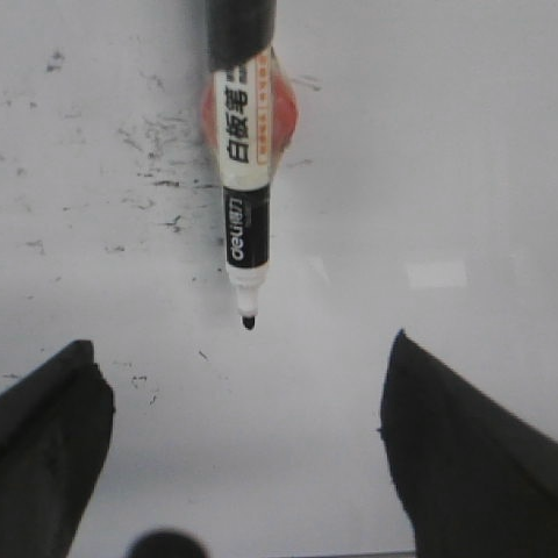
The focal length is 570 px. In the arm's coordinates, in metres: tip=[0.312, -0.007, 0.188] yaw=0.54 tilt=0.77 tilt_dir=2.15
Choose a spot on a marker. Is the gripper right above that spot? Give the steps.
Marker: pixel (250, 113)
Going straight down, the gripper lands at: (248, 470)
Offset right in the image ~ -0.001 m
Offset up in the image ~ 0.082 m
Image right, in the arm's axes = (cos(yaw), sin(yaw)) = (cos(0.54), sin(0.54)) = (0.858, 0.514)
Image up, in the arm's axes = (-sin(yaw), cos(yaw)) = (-0.514, 0.858)
Move = offset right * image right + offset up * image up = -0.001 * (0.858, 0.514) + 0.082 * (-0.514, 0.858) = (-0.043, 0.070) m
Goal = tip + move = (0.312, -0.007) + (-0.043, 0.070) = (0.269, 0.063) m
Distance to move = sqrt((-0.043)**2 + 0.070**2) = 0.082 m
Lined up (within 0.02 m)? 0.082 >= 0.02, so no
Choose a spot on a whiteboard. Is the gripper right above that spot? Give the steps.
Whiteboard: pixel (446, 192)
Going straight down, the gripper lands at: (248, 470)
Offset right in the image ~ 0.068 m
Offset up in the image ~ 0.085 m
Image right, in the arm's axes = (cos(yaw), sin(yaw)) = (cos(0.54), sin(0.54)) = (0.858, 0.514)
Image up, in the arm's axes = (-sin(yaw), cos(yaw)) = (-0.514, 0.858)
Move = offset right * image right + offset up * image up = 0.068 * (0.858, 0.514) + 0.085 * (-0.514, 0.858) = (0.015, 0.108) m
Goal = tip + move = (0.312, -0.007) + (0.015, 0.108) = (0.327, 0.101) m
Distance to move = sqrt(0.015**2 + 0.108**2) = 0.109 m
Lined up (within 0.02 m)? 0.109 >= 0.02, so no
